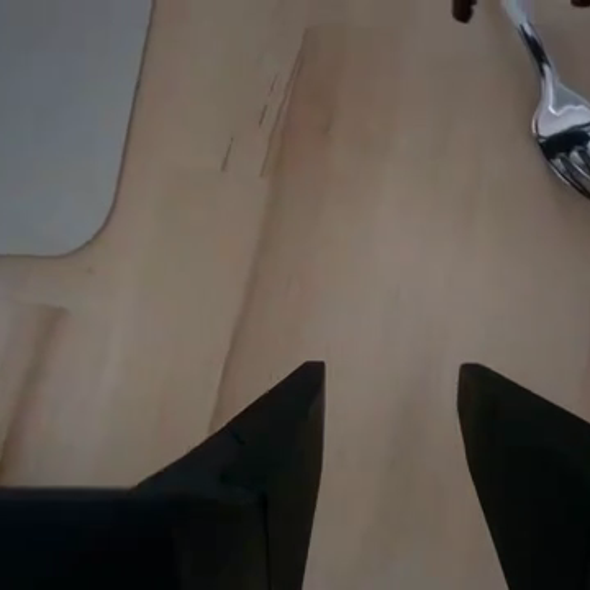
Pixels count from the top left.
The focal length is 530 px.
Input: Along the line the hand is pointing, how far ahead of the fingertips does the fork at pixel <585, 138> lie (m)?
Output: 0.108 m
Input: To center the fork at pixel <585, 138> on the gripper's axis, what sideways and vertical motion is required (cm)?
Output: right 7.6 cm, then up 4.5 cm
